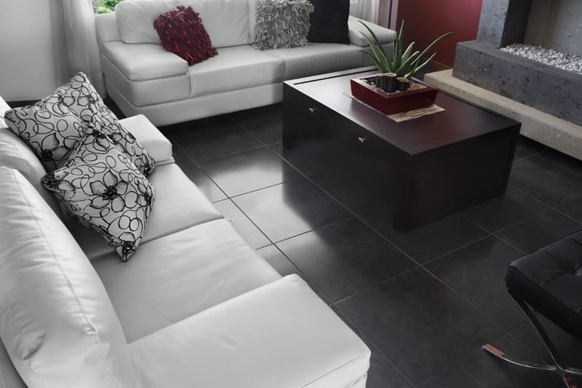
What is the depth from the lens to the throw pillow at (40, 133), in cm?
199.7
